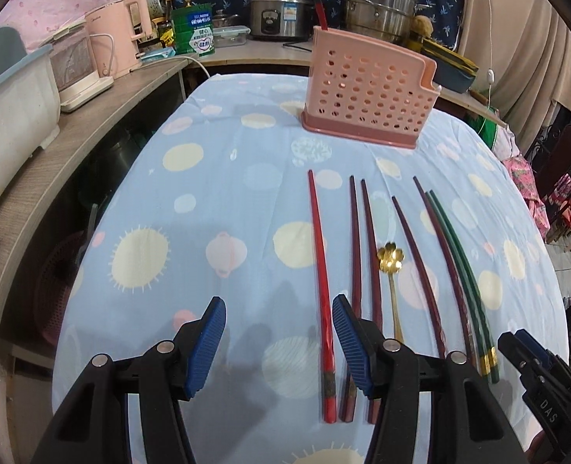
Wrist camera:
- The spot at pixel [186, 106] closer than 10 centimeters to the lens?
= Nope.
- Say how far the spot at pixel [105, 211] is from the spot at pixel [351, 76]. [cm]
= 33.3
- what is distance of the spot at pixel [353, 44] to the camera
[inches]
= 8.0
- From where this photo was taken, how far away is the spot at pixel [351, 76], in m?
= 0.240
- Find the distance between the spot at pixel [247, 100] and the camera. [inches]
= 14.1
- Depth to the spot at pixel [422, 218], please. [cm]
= 23.4
